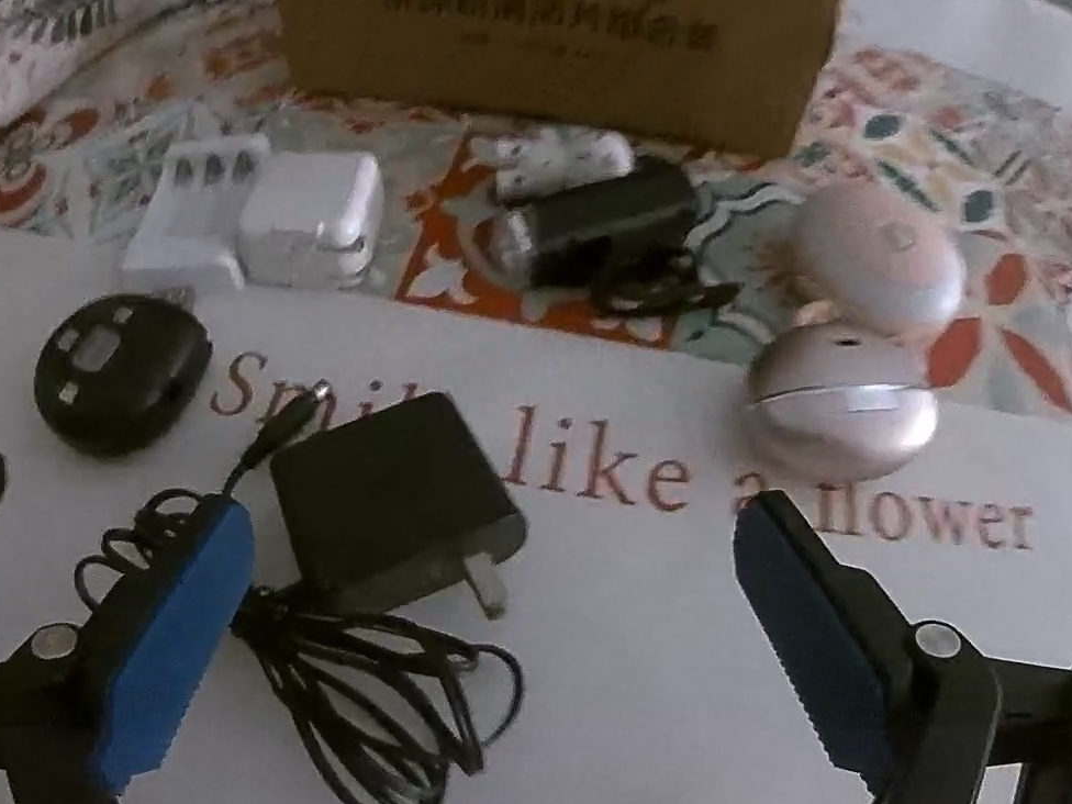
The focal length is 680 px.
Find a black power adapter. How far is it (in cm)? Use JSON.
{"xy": [397, 509], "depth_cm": 15.0}
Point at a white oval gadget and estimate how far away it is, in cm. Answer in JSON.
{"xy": [841, 404], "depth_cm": 16.5}
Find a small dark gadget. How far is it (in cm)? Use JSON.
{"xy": [122, 365], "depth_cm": 17.5}
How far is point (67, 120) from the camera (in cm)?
30.3
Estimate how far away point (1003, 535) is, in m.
0.165
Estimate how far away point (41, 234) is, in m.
0.247
